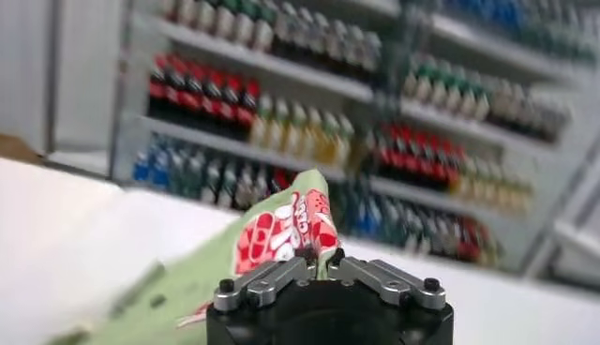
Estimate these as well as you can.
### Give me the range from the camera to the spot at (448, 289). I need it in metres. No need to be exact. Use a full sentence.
The spot at (448, 289) is at a depth of 0.60 metres.

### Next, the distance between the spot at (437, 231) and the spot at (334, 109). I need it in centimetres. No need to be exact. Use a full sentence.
Measured point to point, the spot at (437, 231) and the spot at (334, 109) are 78 centimetres apart.

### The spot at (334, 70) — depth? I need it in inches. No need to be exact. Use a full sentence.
The spot at (334, 70) has a depth from the camera of 49 inches.

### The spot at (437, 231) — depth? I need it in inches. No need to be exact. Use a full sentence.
From the lens, the spot at (437, 231) is about 59 inches away.

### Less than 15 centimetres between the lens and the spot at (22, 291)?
No.

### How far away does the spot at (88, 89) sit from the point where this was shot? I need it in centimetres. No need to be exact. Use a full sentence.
The spot at (88, 89) sits 171 centimetres from the camera.

